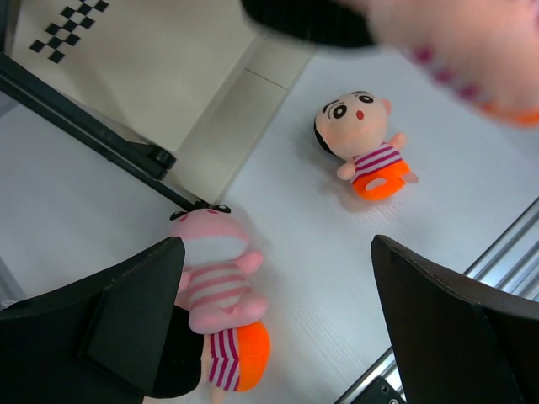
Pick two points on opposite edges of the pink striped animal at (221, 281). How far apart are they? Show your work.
Real size ≈ 15.4 cm
Endpoints: (213, 210), (227, 328)
Size in the image = sqrt((227 - 213)^2 + (328 - 210)^2) = 119 px
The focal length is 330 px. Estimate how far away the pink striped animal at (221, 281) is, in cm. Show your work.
Distance = focal length * real size / size in the image = 330 * 15.4 / 119 = 42.7 cm
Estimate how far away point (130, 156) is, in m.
0.292
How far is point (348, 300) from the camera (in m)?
0.491
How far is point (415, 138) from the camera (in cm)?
55.3
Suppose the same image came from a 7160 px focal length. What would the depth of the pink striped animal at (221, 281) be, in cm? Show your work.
Distance = focal length * real size / size in the image = 7160 * 15.4 / 119 = 926.6 cm
